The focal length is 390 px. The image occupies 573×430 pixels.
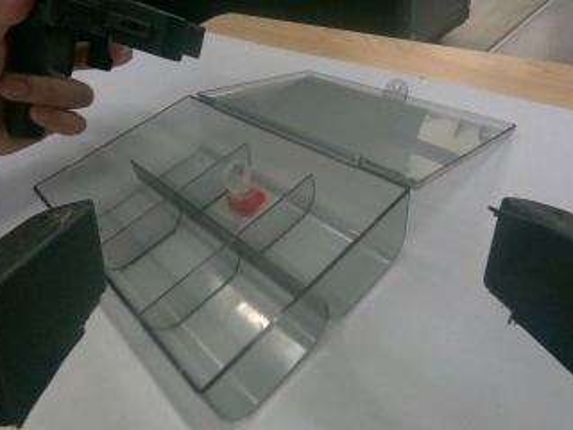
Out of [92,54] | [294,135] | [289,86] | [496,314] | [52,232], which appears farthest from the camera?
[289,86]

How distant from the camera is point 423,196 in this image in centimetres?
23.4

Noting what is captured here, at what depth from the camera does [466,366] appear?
16.3 centimetres

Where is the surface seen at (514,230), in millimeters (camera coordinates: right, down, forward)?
(44, 3, 78)

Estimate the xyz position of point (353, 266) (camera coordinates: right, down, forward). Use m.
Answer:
(0.028, 0.022, 0.167)

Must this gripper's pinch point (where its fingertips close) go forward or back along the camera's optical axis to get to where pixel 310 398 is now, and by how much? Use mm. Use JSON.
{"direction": "forward", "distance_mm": 50}

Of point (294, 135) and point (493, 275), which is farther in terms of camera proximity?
point (294, 135)

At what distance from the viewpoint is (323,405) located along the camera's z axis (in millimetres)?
160

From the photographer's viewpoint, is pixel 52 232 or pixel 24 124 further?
pixel 24 124

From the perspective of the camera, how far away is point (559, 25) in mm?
1785

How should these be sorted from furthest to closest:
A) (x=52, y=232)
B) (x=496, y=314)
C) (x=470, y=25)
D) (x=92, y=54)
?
1. (x=470, y=25)
2. (x=92, y=54)
3. (x=496, y=314)
4. (x=52, y=232)

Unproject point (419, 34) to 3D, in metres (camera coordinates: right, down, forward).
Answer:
(0.530, -0.718, 1.573)

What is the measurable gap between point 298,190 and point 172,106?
0.12 m

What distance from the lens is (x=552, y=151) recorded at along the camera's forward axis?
0.24 m

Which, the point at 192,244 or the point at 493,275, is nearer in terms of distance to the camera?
the point at 493,275

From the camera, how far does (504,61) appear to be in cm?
36.4

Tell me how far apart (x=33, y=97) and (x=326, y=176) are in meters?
0.20

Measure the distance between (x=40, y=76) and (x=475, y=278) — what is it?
0.955 feet

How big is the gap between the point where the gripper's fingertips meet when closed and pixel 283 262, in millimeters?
104

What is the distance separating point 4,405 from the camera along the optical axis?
0.181 ft

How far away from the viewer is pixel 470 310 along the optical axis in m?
0.18

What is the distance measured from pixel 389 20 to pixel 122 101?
1.27m

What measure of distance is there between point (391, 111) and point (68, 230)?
267 millimetres

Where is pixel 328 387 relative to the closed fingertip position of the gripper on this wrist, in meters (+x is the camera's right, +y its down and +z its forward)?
(0.015, 0.066, 0.052)

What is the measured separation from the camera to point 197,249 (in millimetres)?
230

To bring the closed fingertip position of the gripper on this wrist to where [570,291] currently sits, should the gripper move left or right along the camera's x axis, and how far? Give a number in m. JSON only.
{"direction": "right", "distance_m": 0.045}

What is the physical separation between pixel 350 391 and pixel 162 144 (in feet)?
0.68
